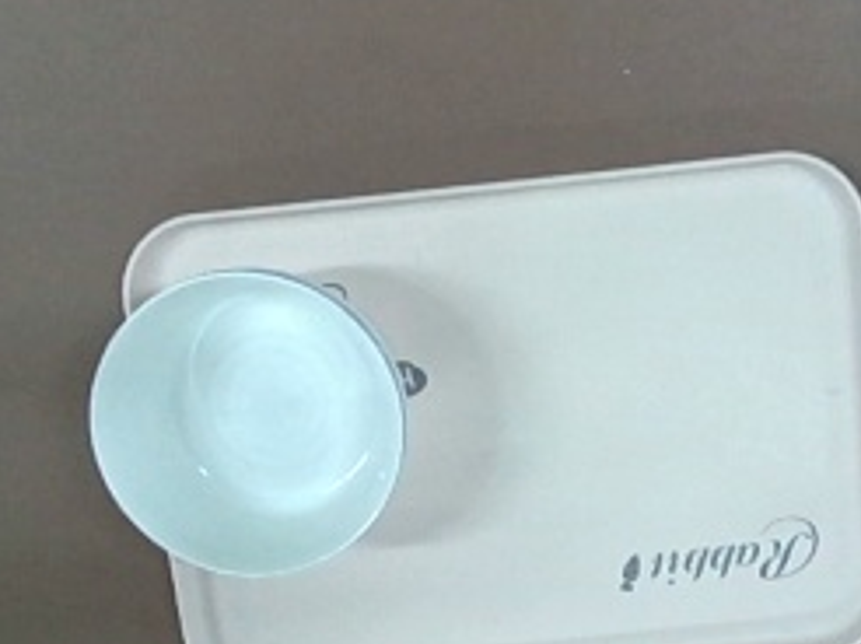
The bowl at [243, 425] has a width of 11.9 cm.
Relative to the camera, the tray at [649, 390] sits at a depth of 57.4 cm.
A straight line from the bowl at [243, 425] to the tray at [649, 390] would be 16.8 cm long.
